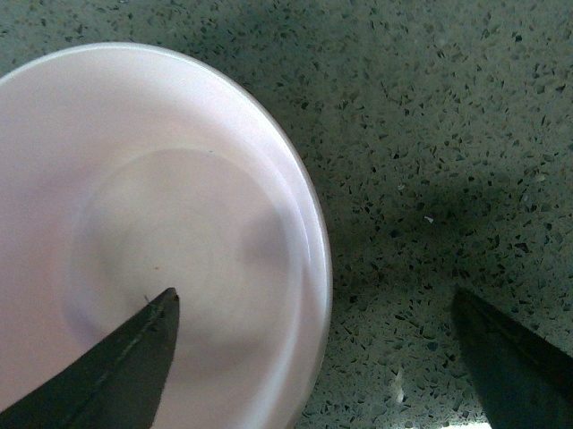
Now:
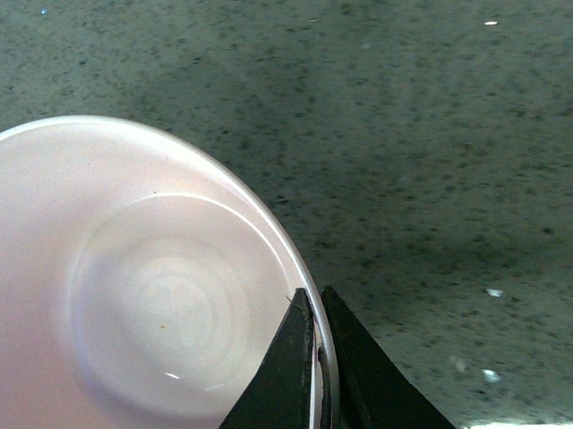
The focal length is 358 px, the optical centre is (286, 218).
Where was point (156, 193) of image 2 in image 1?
moved
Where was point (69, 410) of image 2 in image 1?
out of view
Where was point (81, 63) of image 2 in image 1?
out of view
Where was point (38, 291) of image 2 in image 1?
out of view
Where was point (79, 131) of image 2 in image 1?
moved
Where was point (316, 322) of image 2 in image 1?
on the gripper
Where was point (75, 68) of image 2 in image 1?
out of view
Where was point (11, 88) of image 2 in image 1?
out of view
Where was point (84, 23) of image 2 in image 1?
out of view
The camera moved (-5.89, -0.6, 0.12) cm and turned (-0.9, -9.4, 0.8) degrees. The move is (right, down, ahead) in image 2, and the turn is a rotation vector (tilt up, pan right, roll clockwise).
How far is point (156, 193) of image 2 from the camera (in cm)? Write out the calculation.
Same point in image 1: it moved, so can't triangulate
Estimated depth ≈ 12.5 cm
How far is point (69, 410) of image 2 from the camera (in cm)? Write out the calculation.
Same point in image 1: out of view, so can't triangulate
Estimated depth ≈ 13.0 cm
